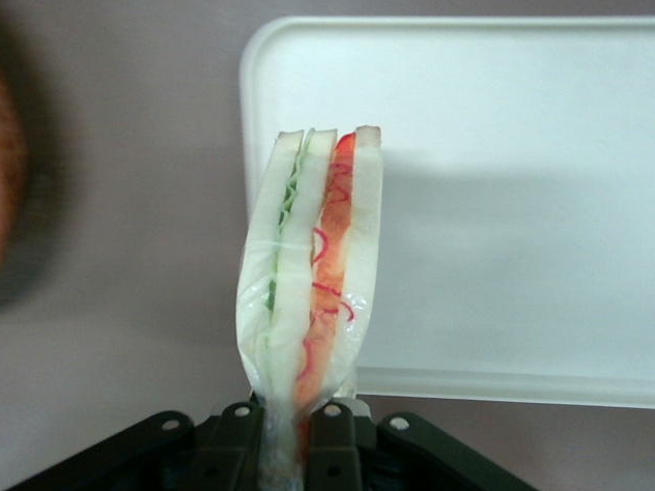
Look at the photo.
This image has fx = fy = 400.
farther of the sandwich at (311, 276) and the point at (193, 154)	The point at (193, 154).
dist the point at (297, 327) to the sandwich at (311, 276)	1.8 cm.
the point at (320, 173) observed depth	15.8 cm.
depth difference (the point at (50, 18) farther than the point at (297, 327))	12.5 cm.
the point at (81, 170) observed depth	28.4 cm.
